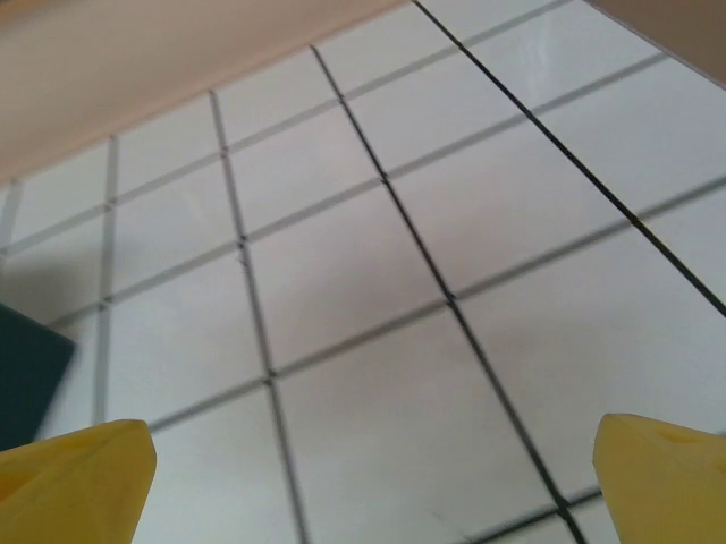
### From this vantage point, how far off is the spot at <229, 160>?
About 34cm.

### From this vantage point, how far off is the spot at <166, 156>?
About 37cm.

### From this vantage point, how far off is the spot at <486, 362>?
About 20cm.

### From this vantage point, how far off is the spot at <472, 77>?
About 32cm.

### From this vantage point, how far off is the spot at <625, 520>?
About 8cm.

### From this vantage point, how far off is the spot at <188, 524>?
About 20cm.

